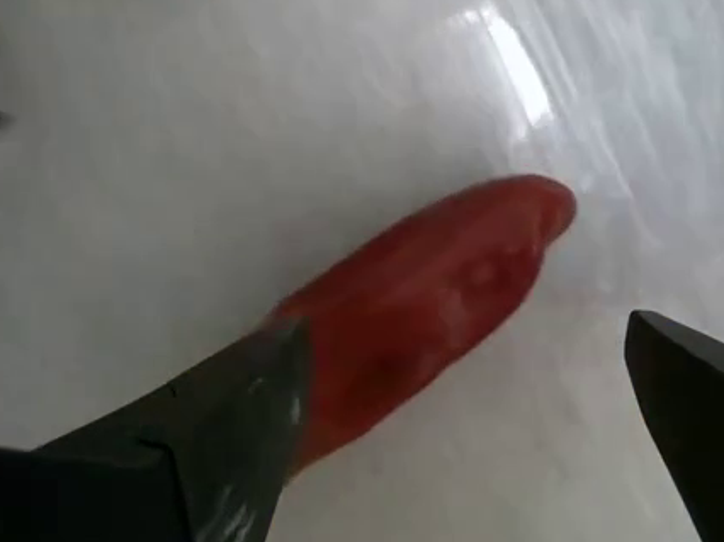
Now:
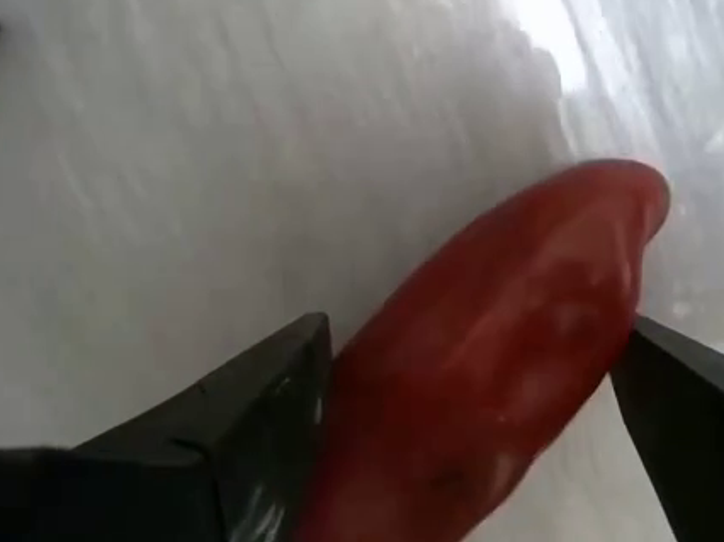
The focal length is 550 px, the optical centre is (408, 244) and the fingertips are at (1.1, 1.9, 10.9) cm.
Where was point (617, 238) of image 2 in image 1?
[533, 229]
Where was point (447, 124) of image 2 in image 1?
[406, 142]
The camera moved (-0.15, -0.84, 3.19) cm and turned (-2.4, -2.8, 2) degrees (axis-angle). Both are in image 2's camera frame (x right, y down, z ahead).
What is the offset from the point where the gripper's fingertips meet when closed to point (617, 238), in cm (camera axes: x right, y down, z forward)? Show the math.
Same point in image 1: (533, 229)
Lens distortion: small
Corrected for the turn = (533, 229) rotated by (2.4, 2.8, -2) degrees = (561, 201)
Shift in x = 561 − 617 = -56 px
Pixels from centre = 561 − 408 = 153 px
Depth = (focal length × move right − pixels from centre × move ahead) / shift = (550 × (-0.15) − 153 × 3.19) / (-56) = (-82.5 − 488.07) / (-56) = -570.57 / (-56) = 10.2 cm
Right of the camera = (x − centre x) × depth / focal length = (617 − 408) × 10.2 / 550 = 3.9 cm
Down from the camera = (y − centre y) × depth / focal length = (238 − 244) × 10.2 / 550 = -0.1 cm
From the fingertips = (right, down, depth) − fingertips = (3.9, -0.1, 10.2) − (1.1, 1.9, 10.9) = (2.8, -2.0, -0.7) cm
Would closing now pinch that exact spot? no
